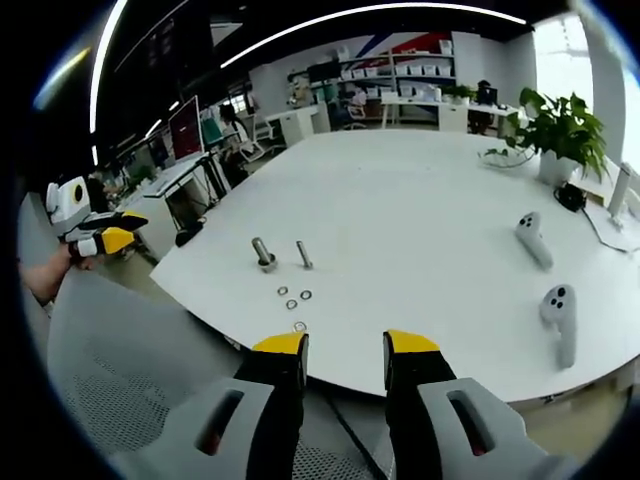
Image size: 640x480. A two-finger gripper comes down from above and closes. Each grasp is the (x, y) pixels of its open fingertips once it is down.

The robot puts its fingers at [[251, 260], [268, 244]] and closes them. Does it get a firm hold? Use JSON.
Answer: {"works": true}

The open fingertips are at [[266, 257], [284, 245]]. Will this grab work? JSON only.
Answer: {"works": false, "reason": "slips"}

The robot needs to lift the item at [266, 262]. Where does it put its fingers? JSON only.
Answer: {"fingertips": [[252, 262], [273, 244]]}

